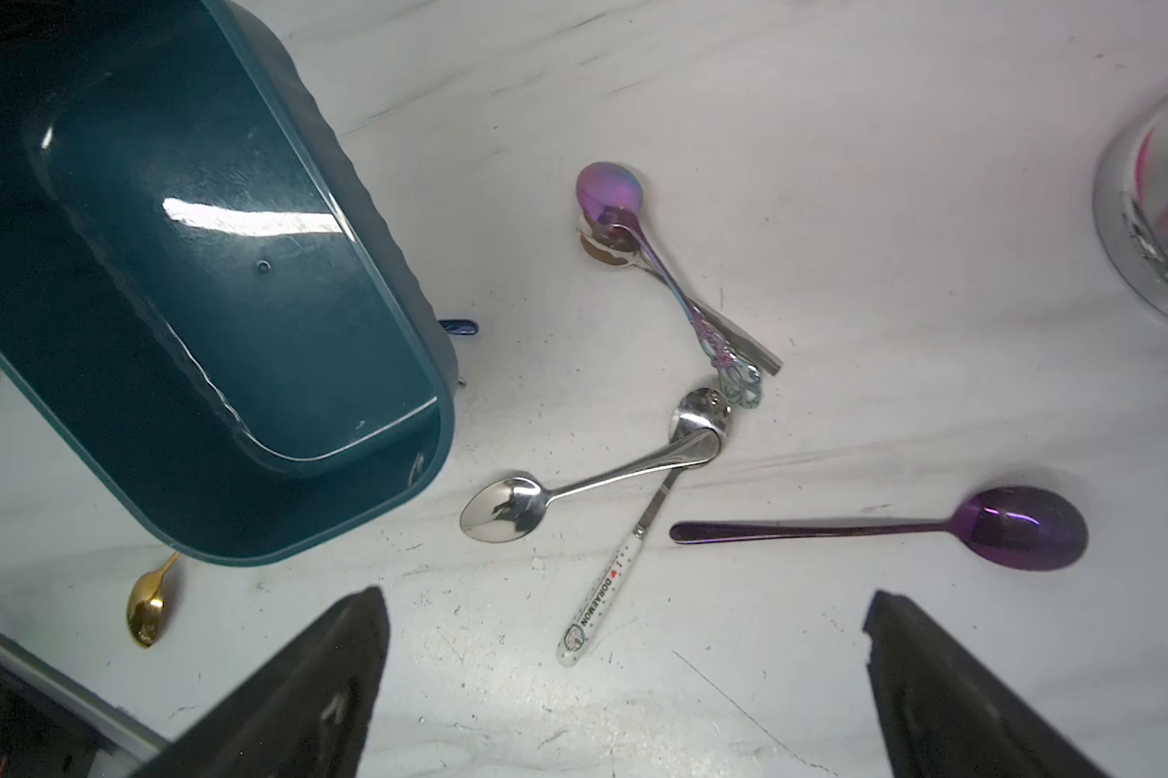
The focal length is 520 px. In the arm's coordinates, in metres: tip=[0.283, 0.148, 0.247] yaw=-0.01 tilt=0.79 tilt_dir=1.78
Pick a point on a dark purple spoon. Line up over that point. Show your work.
Dark purple spoon: at (1024, 528)
Going straight down, the gripper lands at: (707, 540)
Error right in the picture ≈ 0.159 m
Error up in the picture ≈ 0.010 m
Picture right, in the arm's axes = (cos(yaw), sin(yaw)) = (cos(-0.01), sin(-0.01)) = (1.000, -0.010)
Picture up, in the arm's axes = (-sin(yaw), cos(yaw)) = (0.010, 1.000)
Move = error right × picture right + error up × picture up = 0.159 × (1.000, -0.010) + 0.010 × (0.010, 1.000) = (0.159, 0.008) m
Goal = tip + move = (0.283, 0.148) + (0.159, 0.008) = (0.442, 0.156) m
Distance to move = √(0.159² + 0.008²) = 0.159 m
Already lined up (within 0.02 m)? 0.159 ≥ 0.02, so no
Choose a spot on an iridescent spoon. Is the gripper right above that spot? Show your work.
Iridescent spoon: at (611, 193)
Going straight down, the gripper lands at: (707, 540)
Error right in the picture ≈ -0.057 m
Error up in the picture ≈ 0.212 m
Picture right, in the arm's axes = (cos(yaw), sin(yaw)) = (cos(-0.01), sin(-0.01)) = (1.000, -0.010)
Picture up, in the arm's axes = (-sin(yaw), cos(yaw)) = (0.010, 1.000)
Move = error right × picture right + error up × picture up = -0.057 × (1.000, -0.010) + 0.212 × (0.010, 1.000) = (-0.055, 0.213) m
Goal = tip + move = (0.283, 0.148) + (-0.055, 0.213) = (0.228, 0.361) m
Distance to move = √((-0.055)² + 0.213²) = 0.220 m
Lined up (within 0.02 m)? 0.220 ≥ 0.02, so no
